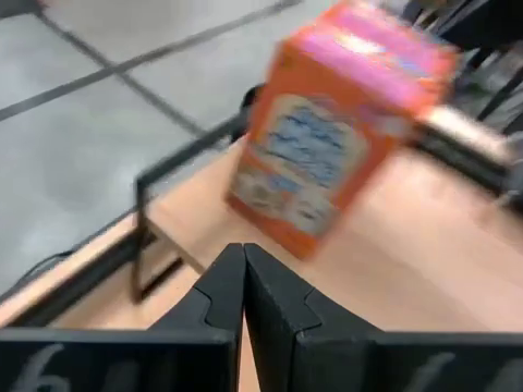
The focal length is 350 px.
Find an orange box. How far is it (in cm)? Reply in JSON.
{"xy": [362, 71], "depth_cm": 15.1}
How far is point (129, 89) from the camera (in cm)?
191.1
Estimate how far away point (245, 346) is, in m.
0.344
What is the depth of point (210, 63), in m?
2.225
